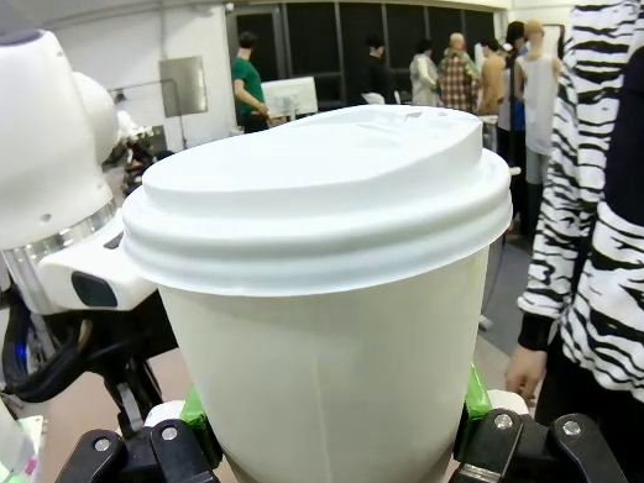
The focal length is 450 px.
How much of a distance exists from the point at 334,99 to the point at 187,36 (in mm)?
2298

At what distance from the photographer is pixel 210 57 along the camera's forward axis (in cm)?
565.2

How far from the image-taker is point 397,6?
6.153m

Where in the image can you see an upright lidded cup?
(323, 335)

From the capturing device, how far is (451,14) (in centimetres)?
645.9

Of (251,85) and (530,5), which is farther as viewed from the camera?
(530,5)

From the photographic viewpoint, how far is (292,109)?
4.835 m

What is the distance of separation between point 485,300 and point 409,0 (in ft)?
17.953

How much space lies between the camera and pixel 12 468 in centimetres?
65.5

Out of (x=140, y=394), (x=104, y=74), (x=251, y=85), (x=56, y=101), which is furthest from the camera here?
(x=104, y=74)

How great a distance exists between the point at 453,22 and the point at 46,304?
298.74 inches

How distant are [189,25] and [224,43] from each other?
55.2 centimetres

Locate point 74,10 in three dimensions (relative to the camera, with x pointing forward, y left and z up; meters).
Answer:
(4.356, 2.966, 2.808)

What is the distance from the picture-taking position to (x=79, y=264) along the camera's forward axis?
22.8 cm

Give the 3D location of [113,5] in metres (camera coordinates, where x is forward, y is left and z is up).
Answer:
(4.648, 2.581, 2.953)

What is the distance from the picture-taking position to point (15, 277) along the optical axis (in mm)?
243

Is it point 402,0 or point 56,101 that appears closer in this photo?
point 56,101

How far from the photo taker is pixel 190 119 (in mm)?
5784
